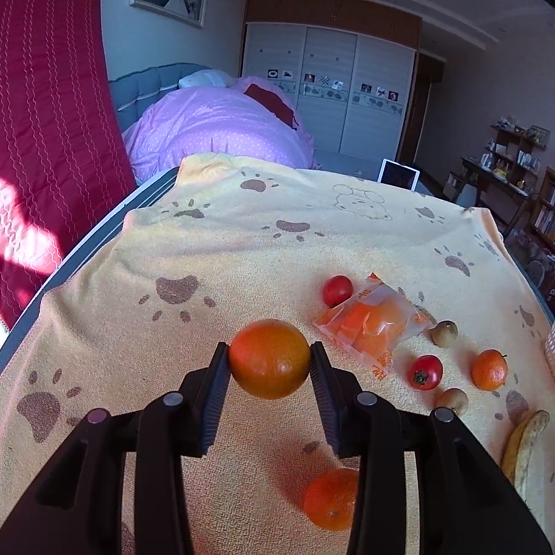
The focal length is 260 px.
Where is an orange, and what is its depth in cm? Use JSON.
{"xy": [268, 355], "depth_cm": 9.9}
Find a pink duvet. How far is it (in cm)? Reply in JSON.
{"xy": [195, 120], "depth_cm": 98.6}
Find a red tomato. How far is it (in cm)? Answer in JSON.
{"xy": [425, 374], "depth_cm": 16.6}
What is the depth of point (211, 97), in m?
1.074
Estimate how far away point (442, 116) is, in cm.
324.0
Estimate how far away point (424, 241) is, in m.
0.337
